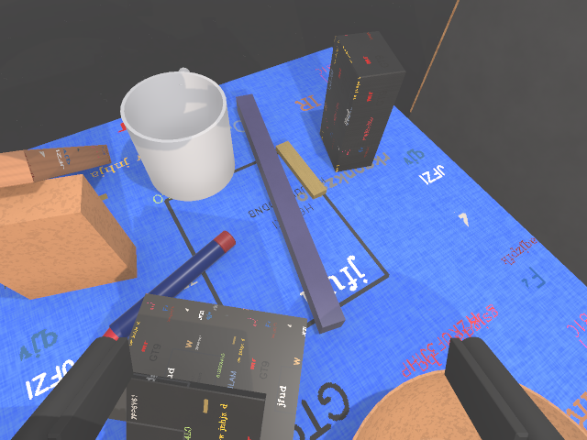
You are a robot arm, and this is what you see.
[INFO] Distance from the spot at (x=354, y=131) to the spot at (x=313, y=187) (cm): 7 centimeters
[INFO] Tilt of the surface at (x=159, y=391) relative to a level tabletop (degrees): 47 deg
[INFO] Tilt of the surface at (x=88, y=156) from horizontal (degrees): 90 deg
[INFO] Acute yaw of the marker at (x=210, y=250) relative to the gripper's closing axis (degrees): 47 deg
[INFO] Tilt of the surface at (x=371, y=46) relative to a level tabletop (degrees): 0 deg
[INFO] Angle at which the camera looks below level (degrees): 59 deg
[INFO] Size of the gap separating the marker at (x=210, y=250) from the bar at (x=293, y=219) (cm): 5 centimeters
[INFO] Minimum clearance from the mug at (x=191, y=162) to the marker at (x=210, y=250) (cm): 5 centimeters
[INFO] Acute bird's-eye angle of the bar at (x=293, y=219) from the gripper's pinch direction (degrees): 71 deg
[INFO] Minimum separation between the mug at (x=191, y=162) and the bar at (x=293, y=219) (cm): 2 centimeters
